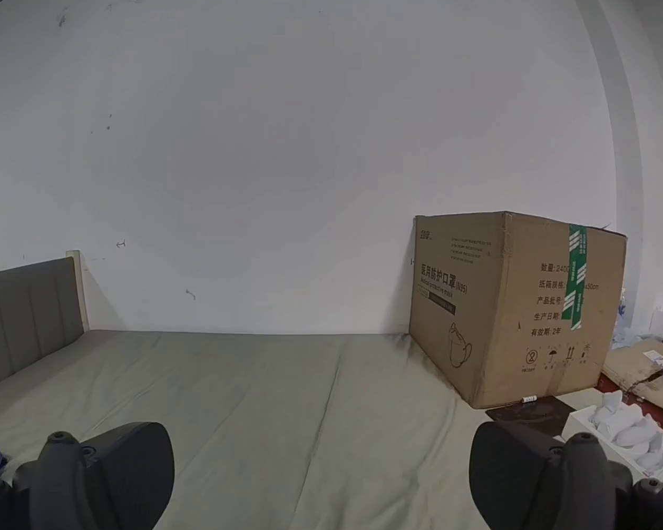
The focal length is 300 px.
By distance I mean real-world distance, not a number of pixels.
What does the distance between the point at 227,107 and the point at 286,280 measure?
0.752m

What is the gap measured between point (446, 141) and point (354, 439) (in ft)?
3.773

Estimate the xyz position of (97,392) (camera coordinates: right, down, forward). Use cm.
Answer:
(-64.5, 33.9, 60.3)

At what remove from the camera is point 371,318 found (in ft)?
4.007

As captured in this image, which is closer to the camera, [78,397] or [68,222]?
[78,397]

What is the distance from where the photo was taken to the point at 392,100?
1.109 m

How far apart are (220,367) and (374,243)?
0.739 m

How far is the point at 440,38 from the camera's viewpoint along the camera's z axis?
42.19 inches

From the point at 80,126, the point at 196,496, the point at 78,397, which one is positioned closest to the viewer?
the point at 196,496

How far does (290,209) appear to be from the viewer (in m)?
1.142

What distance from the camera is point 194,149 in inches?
42.40

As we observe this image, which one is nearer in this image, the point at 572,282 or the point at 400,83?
the point at 572,282

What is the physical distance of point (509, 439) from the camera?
70 millimetres

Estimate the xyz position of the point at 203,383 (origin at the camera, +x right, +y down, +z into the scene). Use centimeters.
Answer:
(-35.7, 32.8, 74.0)

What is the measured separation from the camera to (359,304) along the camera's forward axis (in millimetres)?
1211

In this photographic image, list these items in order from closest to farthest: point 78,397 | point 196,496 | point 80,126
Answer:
point 196,496 < point 78,397 < point 80,126

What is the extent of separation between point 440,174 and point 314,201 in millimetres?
531

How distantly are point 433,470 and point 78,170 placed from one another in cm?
170.0

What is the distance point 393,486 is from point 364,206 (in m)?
0.965

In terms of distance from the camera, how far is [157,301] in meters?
1.131

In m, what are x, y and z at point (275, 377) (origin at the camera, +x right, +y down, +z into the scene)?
(-0.162, 0.324, 0.812)

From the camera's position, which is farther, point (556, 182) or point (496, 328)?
point (556, 182)

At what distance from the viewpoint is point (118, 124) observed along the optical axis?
102.1 centimetres
